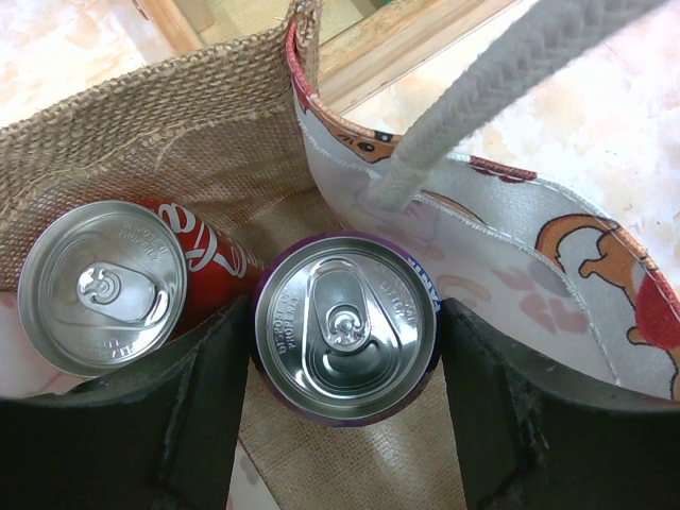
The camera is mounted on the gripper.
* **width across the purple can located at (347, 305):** 5.5 cm.
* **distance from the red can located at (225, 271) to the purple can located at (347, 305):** 4.2 cm.
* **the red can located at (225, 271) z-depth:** 13.5 cm.
